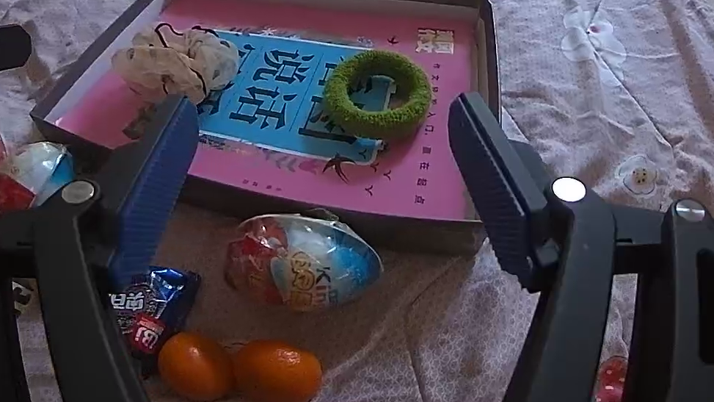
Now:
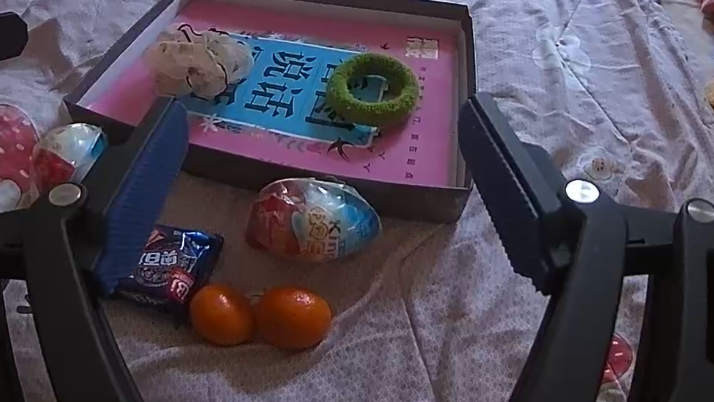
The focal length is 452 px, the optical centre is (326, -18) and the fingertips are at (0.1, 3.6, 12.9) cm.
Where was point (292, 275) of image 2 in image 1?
[279, 321]
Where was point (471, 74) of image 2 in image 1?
[492, 71]
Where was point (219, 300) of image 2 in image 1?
[189, 353]
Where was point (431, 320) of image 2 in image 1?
[441, 376]
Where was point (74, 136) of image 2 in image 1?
[34, 157]
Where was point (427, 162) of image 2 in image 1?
[441, 182]
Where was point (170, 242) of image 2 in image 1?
[137, 282]
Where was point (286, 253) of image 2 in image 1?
[267, 303]
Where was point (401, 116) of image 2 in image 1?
[410, 127]
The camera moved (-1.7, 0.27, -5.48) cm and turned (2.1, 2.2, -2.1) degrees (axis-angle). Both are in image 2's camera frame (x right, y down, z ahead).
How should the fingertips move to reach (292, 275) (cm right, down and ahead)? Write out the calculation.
In image 1: (279, 321)
Lens distortion: too large to triangulate
Depth by eye ≈ 22.8 cm
Right of the camera ≈ -2.0 cm
Down from the camera ≈ 17.4 cm
From the fingertips = (right, down, depth) − fingertips = (-2.0, 17.4, 22.8) − (0.1, 3.6, 12.9) = (-2.1, 13.8, 9.9) cm
Would closing now pinch that exact spot? no
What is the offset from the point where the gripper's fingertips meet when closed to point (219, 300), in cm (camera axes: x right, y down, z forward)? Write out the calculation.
In image 1: (189, 353)
Lens distortion: too large to triangulate
Depth by eye ≈ 19.3 cm
Right of the camera ≈ -5.8 cm
Down from the camera ≈ 17.0 cm
From the fingertips = (right, down, depth) − fingertips = (-5.8, 17.0, 19.3) − (0.1, 3.6, 12.9) = (-5.9, 13.4, 6.4) cm
Would closing now pinch that exact spot? no
